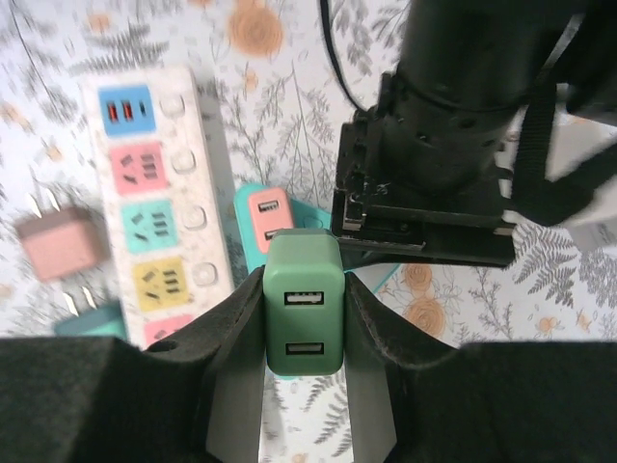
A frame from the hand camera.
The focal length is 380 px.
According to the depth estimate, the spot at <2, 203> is 10.9 in from the camera.
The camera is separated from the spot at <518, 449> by 1.1 in.
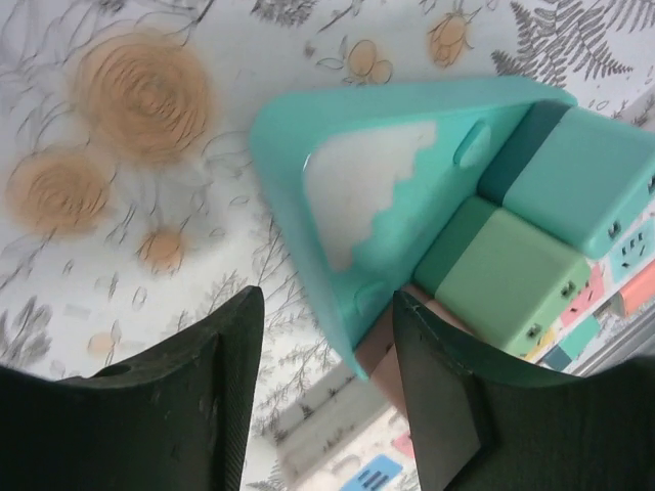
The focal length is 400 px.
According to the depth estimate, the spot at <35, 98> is 4.6 in from the camera.
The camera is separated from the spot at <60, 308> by 5.8 in.
